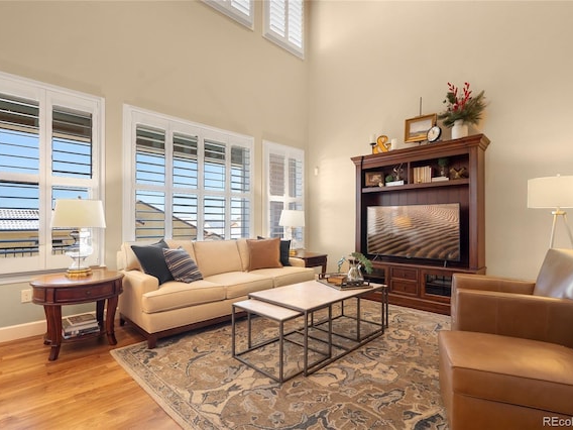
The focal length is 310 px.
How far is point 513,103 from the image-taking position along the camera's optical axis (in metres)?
3.64

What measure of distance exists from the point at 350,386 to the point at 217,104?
3.85 meters

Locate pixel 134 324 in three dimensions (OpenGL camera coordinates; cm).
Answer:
(-142, -102, -286)

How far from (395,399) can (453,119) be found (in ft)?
11.0

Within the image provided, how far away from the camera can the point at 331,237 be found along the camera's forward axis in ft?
17.7

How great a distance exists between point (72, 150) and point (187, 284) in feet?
5.91

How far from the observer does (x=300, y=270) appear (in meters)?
4.00

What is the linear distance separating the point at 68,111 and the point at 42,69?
1.35ft

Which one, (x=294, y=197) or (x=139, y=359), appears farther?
(x=294, y=197)

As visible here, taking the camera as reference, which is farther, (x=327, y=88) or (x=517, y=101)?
(x=327, y=88)

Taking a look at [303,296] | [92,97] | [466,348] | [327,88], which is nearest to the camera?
[466,348]

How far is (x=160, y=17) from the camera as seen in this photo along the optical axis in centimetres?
379

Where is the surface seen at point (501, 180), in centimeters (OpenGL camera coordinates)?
(261, 42, -372)

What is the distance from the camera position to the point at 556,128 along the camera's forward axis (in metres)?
3.38

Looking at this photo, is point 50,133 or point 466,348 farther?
point 50,133

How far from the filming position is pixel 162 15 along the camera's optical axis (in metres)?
3.81

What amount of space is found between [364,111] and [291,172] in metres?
1.58

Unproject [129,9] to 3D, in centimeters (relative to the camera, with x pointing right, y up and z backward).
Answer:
(-181, 237, -354)

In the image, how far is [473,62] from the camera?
12.9 ft

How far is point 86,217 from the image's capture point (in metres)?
2.61

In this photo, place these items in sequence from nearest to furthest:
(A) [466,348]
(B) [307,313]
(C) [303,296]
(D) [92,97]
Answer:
(A) [466,348] < (B) [307,313] < (C) [303,296] < (D) [92,97]

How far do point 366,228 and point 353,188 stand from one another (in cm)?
84

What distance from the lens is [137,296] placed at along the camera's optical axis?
272cm
